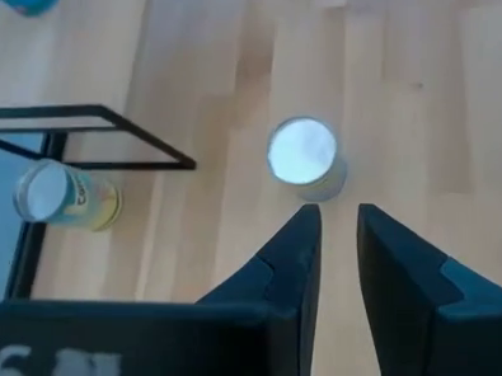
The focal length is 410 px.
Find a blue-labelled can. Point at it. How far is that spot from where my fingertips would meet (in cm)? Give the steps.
Where the fingertips would meet: at (336, 223), depth ≈ 11.0 cm
Blue-labelled can: at (64, 197), depth ≈ 42.9 cm
Ahead = object depth − fingertip depth = 42.9 − 11.0 = 31.9 cm
Right of the fingertips ≈ -25.6 cm
Down from the fingertips ≈ 2.9 cm
Distance = √(ahead² + right² + down²) = √(31.9² + (-25.6)² + 2.9²) = 41.0 cm
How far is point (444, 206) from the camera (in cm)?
43.5
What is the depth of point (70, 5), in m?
0.434
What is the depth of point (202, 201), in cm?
49.6
